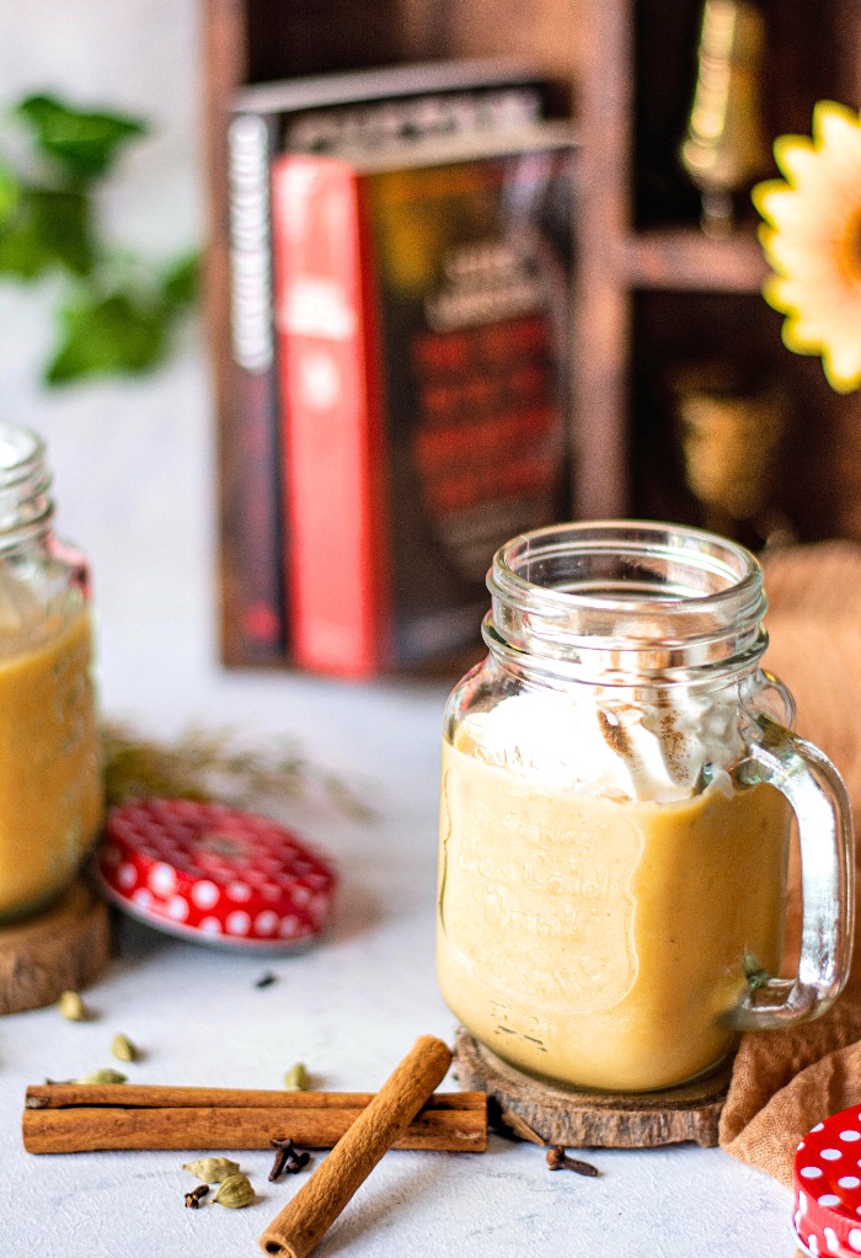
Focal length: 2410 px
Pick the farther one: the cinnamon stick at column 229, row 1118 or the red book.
The red book
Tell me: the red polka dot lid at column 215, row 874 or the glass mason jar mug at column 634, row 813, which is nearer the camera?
The glass mason jar mug
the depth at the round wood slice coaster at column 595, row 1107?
~56.9 cm
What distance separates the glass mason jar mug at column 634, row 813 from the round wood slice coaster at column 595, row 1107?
~7.7 cm
